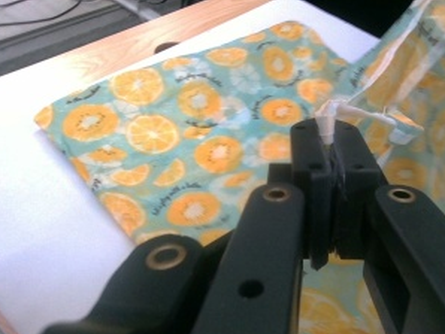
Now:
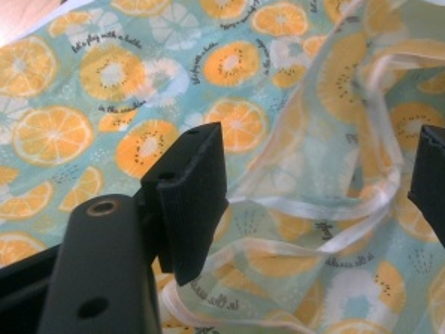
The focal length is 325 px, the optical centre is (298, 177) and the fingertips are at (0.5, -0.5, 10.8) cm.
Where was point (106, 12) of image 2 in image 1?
[202, 61]
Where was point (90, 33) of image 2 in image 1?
[189, 72]
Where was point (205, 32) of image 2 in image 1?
[264, 86]
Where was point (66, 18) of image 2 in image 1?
[174, 60]
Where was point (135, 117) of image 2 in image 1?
[210, 132]
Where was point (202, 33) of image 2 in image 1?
[262, 86]
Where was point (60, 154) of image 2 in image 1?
[156, 147]
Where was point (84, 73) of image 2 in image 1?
[180, 97]
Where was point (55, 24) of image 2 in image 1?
[167, 63]
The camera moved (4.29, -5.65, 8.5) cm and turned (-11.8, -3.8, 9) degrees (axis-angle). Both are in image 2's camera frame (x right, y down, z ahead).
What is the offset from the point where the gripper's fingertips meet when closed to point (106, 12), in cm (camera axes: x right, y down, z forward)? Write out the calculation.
Same point in image 1: (202, 61)
Lens distortion: small
Without the rotation = (202, 61) rotated by (11.8, 3.8, -9) degrees = (193, -1)
Parallax in x = 193 - 106 = 87 px
Pixels from centre = 193 - 298 = -105 px
Depth = (focal length * move right - pixels from centre * move ahead) / parallax = (325 * 4.29 - (-105) * 8.5) / 87 = (1394.25 - (-892.5)) / 87 = 2286.75 / 87 = 26.3 cm
Right of the camera: about -15.8 cm
Down from the camera: about -13.6 cm
From the fingertips = (right, down, depth) - fingertips = (-15.8, -13.6, 26.3) - (0.5, -0.5, 10.8) = (-16.3, -13.1, 15.5) cm
Between the fingers? no
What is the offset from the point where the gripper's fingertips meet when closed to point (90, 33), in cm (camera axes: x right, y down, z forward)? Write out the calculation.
Same point in image 1: (189, 72)
Lens distortion: small
Without the rotation = (189, 72) rotated by (11.8, 3.8, -9) degrees = (183, 14)
Parallax in x = 183 - 90 = 93 px
Pixels from centre = 183 - 298 = -115 px
Depth = (focal length * move right - pixels from centre * move ahead) / parallax = (325 * 4.29 - (-115) * 8.5) / 93 = (1394.25 - (-977.5)) / 93 = 2371.75 / 93 = 25.5 cm
Right of the camera: about -16.5 cm
Down from the camera: about -11.5 cm
From the fingertips = (right, down, depth) - fingertips = (-16.5, -11.5, 25.5) - (0.5, -0.5, 10.8) = (-17.0, -11.0, 14.7) cm
Between the fingers? no
